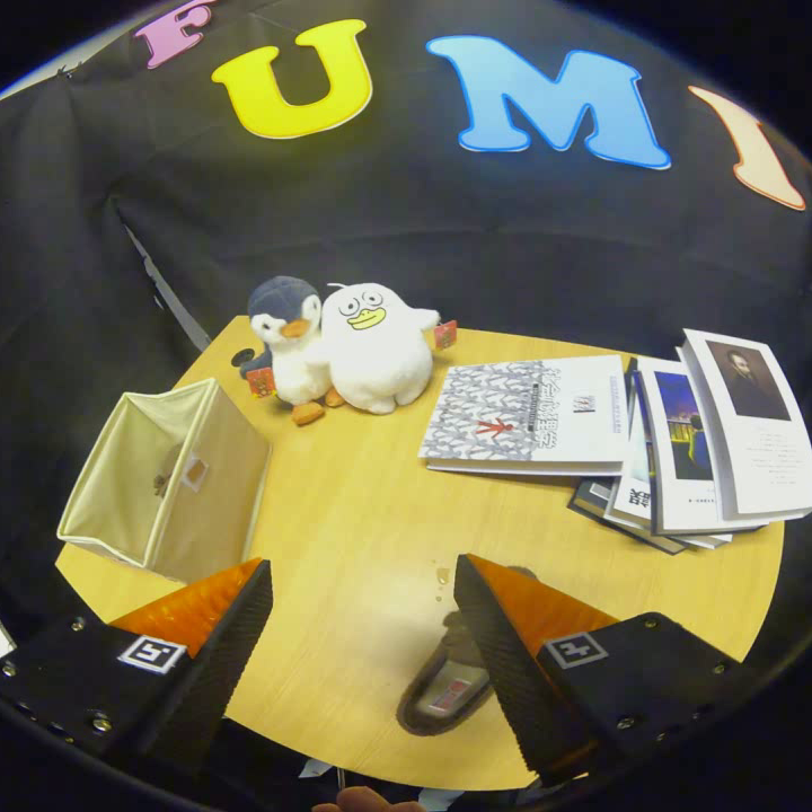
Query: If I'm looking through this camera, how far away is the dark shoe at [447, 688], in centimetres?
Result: Somewhere near 26.6 cm.
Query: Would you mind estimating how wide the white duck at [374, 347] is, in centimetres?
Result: Just about 15.6 cm.
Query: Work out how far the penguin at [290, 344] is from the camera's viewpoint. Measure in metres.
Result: I'd say 0.485 m.
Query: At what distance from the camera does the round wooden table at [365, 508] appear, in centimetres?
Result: About 45.9 cm from the camera.
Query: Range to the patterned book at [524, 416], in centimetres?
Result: Roughly 40.7 cm.
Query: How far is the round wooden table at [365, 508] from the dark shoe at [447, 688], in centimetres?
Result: 27.4 cm
